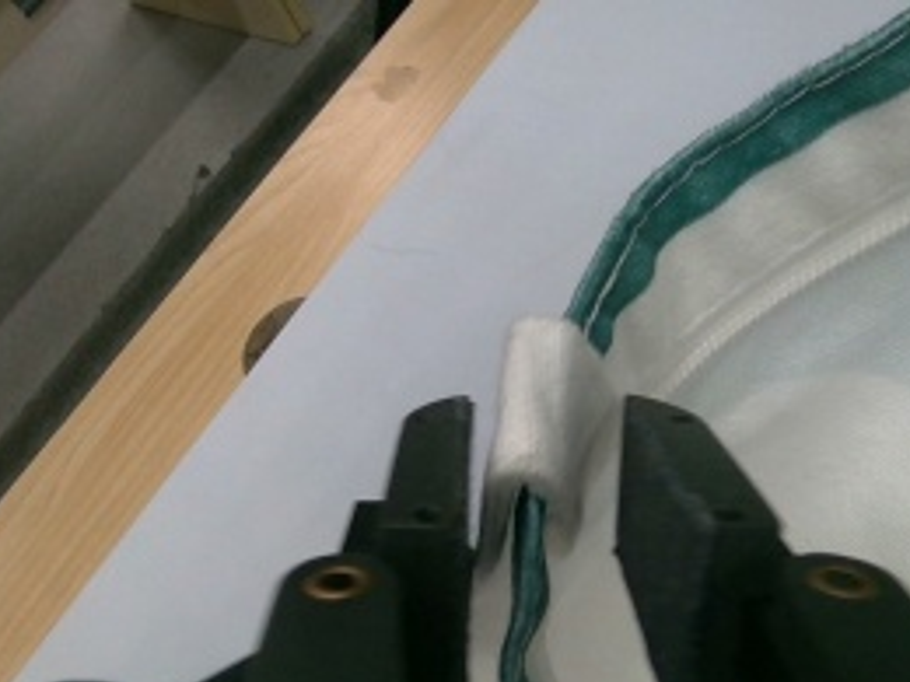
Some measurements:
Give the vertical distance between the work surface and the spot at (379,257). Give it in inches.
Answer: 0.0
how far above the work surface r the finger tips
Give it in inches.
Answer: 5.3
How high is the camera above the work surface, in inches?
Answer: 9.1
